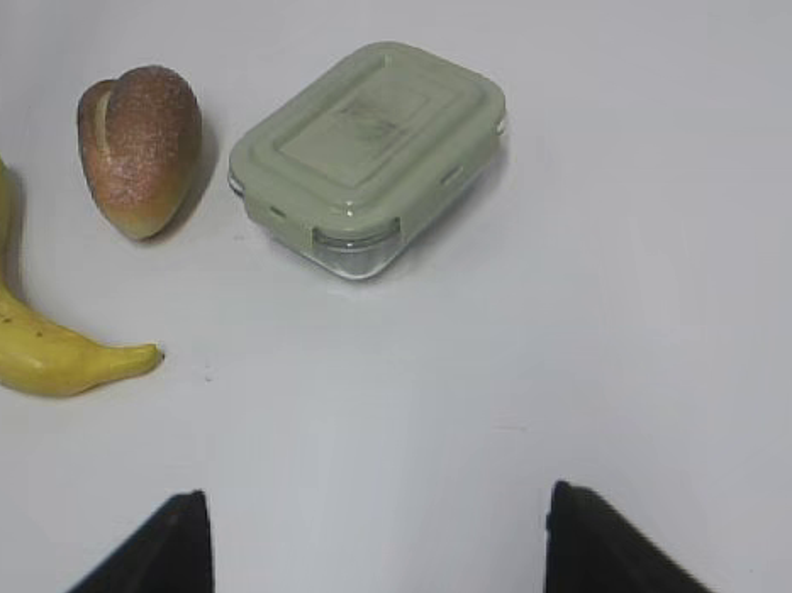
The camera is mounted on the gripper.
- hmm, the yellow banana located at <26, 351>... left of my hand or right?
[A] right [B] left
- [B]
- How far in the gripper's pointing direction does the yellow banana located at <26, 351> lie beyond the fingertips?
[A] 57.7 cm [B] 26.7 cm
- [B]
